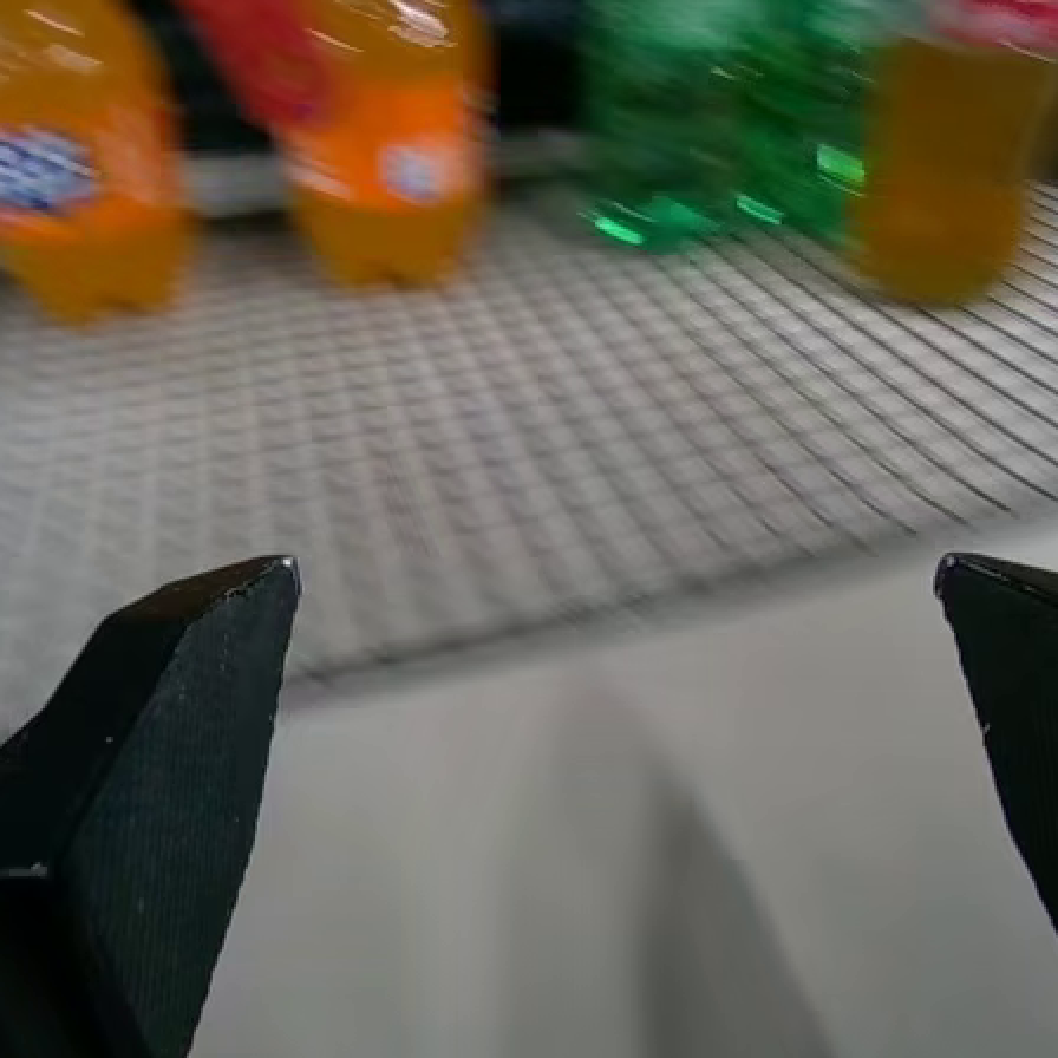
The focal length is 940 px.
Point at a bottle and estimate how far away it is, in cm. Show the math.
Pixel: (388, 164)
Edge pixels: (313, 114), (483, 124)
Size in the image = √((483 - 313)² + (124 - 114)²) = 170 px
True size ≈ 4.9 cm
Depth = focal length · true size / size in the image = 940 · 4.9 / 170 = 27.1 cm
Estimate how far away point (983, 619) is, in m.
0.094
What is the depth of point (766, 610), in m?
0.171
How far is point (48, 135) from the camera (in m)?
0.253
